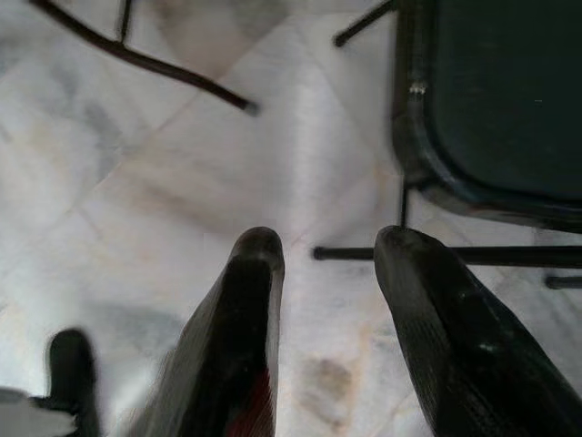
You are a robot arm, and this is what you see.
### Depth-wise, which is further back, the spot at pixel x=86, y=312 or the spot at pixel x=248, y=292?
The spot at pixel x=86, y=312.

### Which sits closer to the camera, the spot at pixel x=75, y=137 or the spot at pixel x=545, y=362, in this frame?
The spot at pixel x=545, y=362.

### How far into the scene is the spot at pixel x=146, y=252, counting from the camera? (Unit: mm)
643 millimeters.

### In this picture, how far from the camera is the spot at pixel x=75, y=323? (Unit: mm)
624 millimeters.

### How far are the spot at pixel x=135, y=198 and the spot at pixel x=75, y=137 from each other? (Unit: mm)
162 millimeters.

